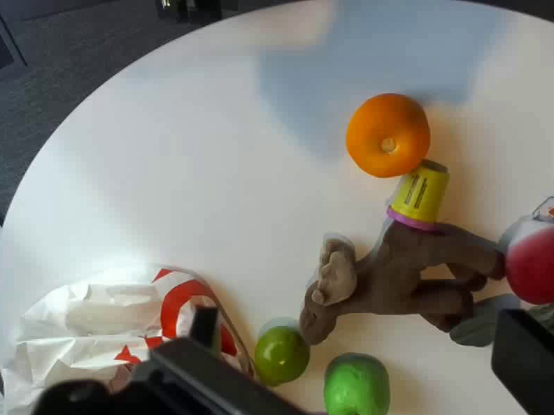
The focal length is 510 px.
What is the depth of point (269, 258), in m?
0.59
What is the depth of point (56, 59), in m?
1.43
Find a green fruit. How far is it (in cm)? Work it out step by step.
Position in the image: (358, 386)
Edge pixels: (324, 392), (389, 392)
Apparent size = 389 − 324 = 65 px
Real size ≈ 7.4 cm
Distance = focal length × real size ÷ apparent size = 510 × 7.4 ÷ 65 = 58.1 cm
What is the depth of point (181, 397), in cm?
10.5
